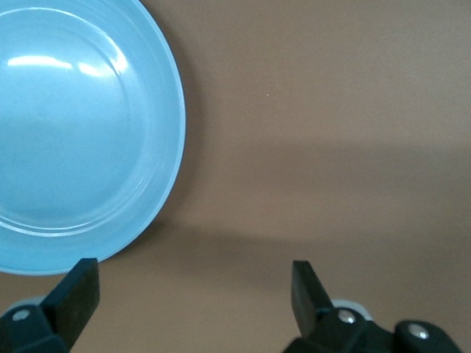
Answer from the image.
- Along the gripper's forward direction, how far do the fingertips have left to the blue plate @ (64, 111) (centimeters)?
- Roughly 6.1 cm.
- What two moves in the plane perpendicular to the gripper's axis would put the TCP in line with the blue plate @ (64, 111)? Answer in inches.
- Left: 3.5 in, up: 3.0 in.
